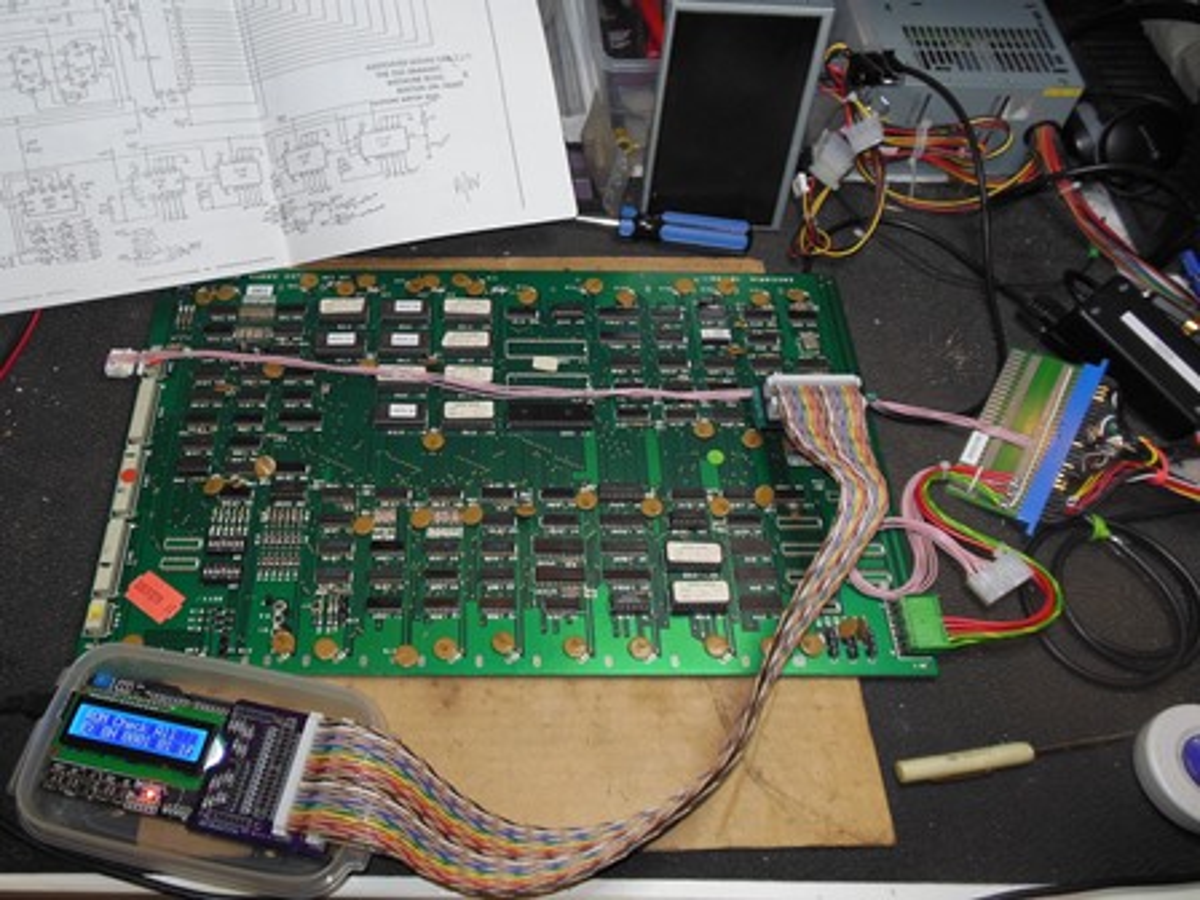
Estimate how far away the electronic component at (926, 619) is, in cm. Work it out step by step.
Edges: (918, 595), (931, 653)
True size ~ 3.2 cm
Size in the image = sqrt((931 - 918)**2 + (653 - 595)**2) = 59 px
Focal length ~ 870 px
Depth = focal length * true size / size in the image = 870 * 3.2 / 59 = 47.2 cm
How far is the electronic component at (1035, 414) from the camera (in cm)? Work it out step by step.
Edges: (1102, 365), (1028, 533)
True size ~ 11.1 cm
Size in the image = sqrt((1102 - 1028)**2 + (533 - 365)**2) = 184 px
Depth = focal length * true size / size in the image = 870 * 11.1 / 184 = 52.5 cm
